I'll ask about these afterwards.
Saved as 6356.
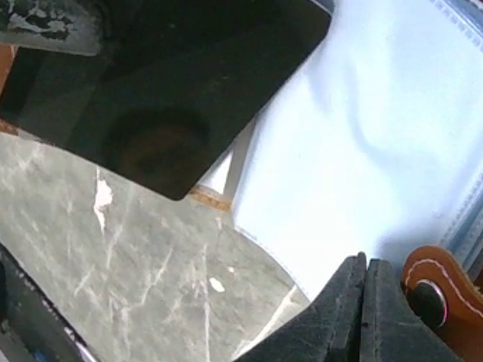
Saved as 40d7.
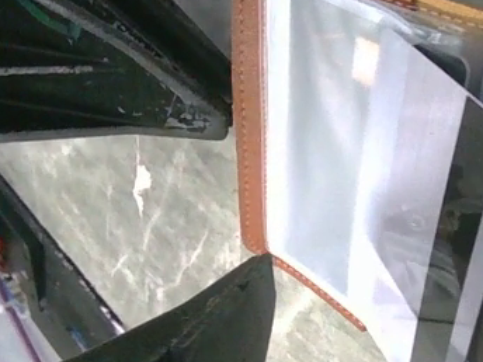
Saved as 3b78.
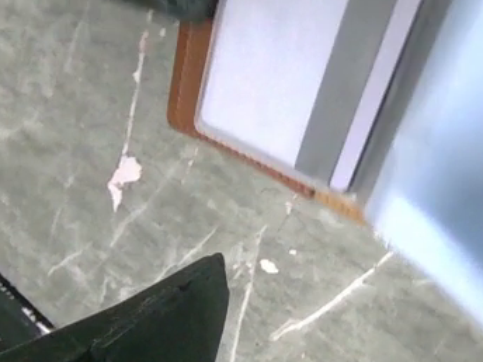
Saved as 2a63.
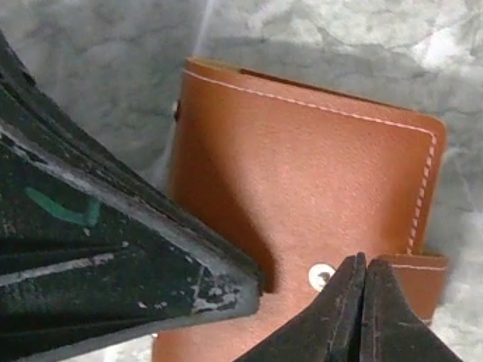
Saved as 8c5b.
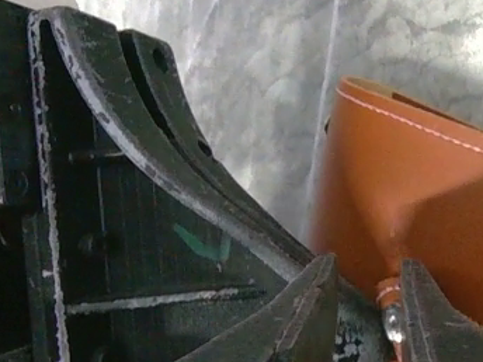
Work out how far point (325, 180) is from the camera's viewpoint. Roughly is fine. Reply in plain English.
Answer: Roughly 18cm from the viewpoint.
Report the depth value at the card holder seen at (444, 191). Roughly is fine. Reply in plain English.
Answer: Roughly 14cm from the viewpoint.
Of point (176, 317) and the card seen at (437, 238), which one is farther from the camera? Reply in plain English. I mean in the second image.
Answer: The card seen at (437, 238) is farther.
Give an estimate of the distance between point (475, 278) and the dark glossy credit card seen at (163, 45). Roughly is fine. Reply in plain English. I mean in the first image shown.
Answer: That's roughly 9cm.
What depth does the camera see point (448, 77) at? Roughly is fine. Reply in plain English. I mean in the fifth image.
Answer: Roughly 16cm from the viewpoint.
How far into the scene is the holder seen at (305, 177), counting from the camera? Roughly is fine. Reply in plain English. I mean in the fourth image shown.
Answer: About 17cm from the camera.
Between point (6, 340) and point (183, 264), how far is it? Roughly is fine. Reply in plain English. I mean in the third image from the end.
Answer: Straight line: 19cm.
